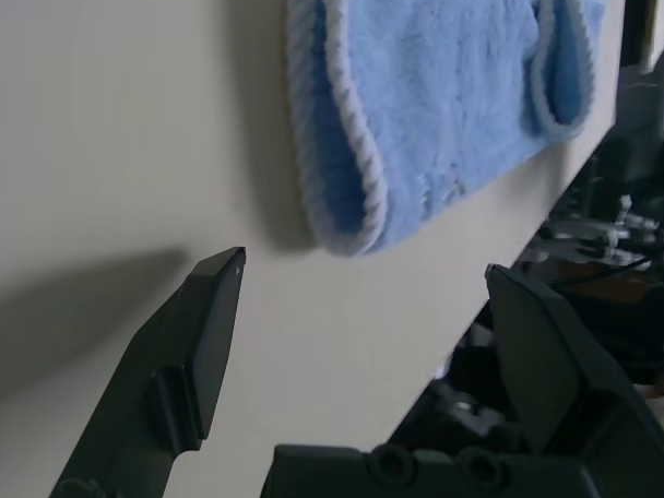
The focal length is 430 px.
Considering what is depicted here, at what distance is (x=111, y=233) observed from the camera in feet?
0.352

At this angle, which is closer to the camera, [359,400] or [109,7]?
[109,7]

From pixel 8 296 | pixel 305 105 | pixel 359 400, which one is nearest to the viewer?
pixel 8 296

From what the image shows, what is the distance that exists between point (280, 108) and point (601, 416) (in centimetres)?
12.4

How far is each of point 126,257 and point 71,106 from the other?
3.8cm

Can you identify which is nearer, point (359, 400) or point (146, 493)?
point (146, 493)

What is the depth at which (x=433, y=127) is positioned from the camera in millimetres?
190

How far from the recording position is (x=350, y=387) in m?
0.206

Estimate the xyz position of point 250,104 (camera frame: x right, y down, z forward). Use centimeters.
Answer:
(-2.6, -4.6, 13.7)

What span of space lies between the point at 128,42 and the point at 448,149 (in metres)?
0.143

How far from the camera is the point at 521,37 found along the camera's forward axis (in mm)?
257

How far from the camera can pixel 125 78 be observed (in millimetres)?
106

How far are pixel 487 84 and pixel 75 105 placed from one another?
202 millimetres

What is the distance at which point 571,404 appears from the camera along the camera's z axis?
0.081 metres

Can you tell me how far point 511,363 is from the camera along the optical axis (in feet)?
0.353

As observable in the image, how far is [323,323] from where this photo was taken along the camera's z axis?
0.184 metres

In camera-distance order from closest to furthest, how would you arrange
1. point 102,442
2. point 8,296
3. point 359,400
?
point 102,442 < point 8,296 < point 359,400

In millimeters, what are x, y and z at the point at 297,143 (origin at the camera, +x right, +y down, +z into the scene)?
(-12, -36, 147)

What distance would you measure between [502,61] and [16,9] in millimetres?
230

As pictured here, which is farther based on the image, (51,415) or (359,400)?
(359,400)

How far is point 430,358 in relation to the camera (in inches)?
10.65

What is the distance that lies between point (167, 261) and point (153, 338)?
0.137 ft

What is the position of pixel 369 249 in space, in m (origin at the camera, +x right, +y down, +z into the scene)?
(0.013, 0.000, 0.152)
